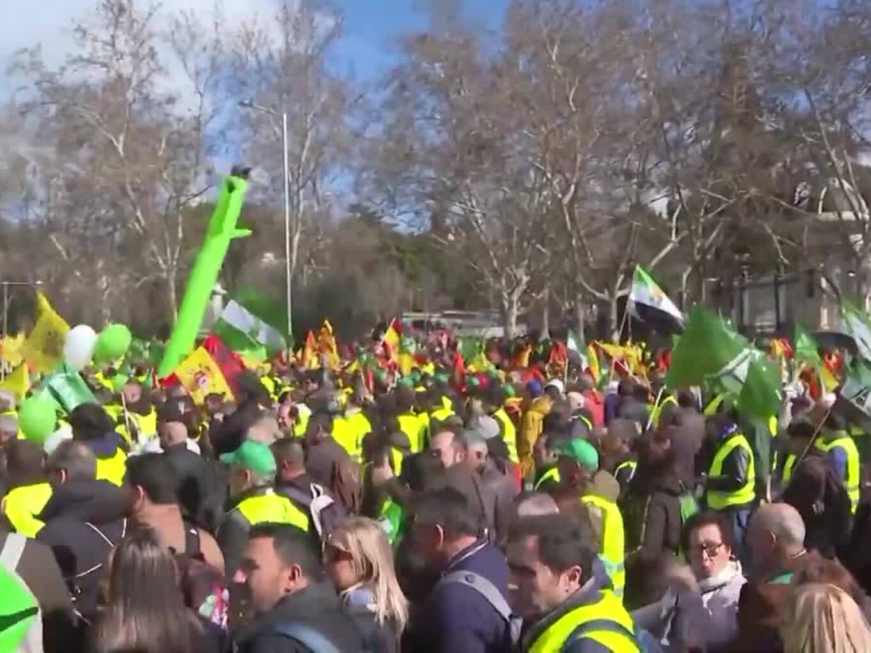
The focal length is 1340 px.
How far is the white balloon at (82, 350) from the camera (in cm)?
984.4
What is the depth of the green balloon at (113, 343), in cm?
1022.7
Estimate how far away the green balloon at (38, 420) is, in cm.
691.4
